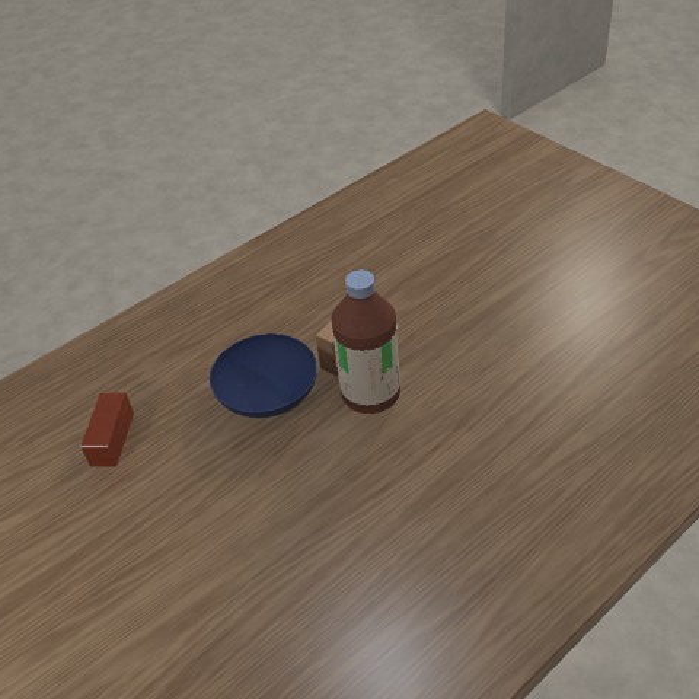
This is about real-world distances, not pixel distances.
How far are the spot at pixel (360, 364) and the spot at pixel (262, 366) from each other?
15.8 centimetres
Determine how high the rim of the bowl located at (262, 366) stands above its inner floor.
4.1 centimetres
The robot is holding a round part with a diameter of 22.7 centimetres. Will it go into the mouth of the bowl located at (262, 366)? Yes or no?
No
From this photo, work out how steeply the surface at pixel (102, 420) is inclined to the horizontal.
0°
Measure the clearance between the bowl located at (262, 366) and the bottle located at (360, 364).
2.4 centimetres
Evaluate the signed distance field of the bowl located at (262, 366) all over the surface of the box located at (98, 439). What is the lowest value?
9.7 centimetres
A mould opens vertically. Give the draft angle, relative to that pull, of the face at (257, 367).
51°
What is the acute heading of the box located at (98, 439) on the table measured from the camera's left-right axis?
86°
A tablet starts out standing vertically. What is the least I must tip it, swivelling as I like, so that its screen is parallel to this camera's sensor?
45°
